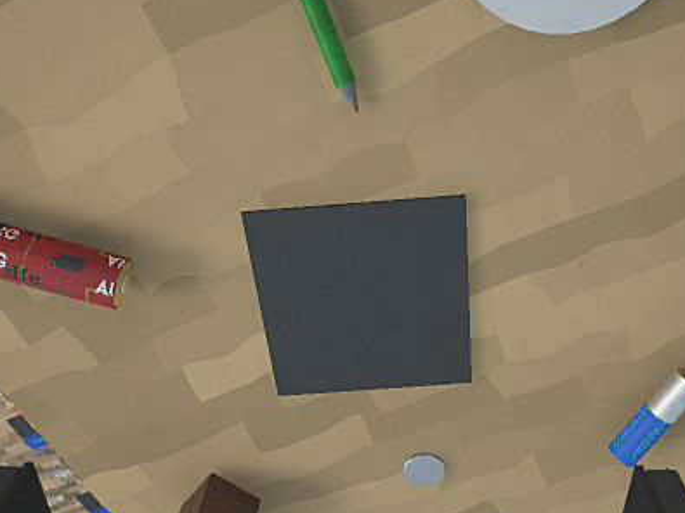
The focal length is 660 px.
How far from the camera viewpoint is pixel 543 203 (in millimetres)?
254

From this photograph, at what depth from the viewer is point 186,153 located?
25.7 centimetres

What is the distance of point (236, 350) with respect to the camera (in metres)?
0.291

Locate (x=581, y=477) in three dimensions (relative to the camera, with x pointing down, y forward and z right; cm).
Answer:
(10.8, 30.9, 11.7)

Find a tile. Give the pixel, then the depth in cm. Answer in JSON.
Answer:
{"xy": [363, 293], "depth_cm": 27.3}

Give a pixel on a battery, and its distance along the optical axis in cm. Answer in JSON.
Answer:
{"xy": [23, 257], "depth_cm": 25.7}

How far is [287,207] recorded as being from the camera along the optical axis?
263mm

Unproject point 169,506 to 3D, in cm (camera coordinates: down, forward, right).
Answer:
(12.6, 33.2, -8.7)

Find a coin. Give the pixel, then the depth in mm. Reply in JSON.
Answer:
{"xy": [424, 470], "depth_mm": 310}

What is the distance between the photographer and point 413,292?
27.1 centimetres

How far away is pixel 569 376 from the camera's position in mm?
286

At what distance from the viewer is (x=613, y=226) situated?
0.840ft

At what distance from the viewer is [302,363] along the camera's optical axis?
0.289 m
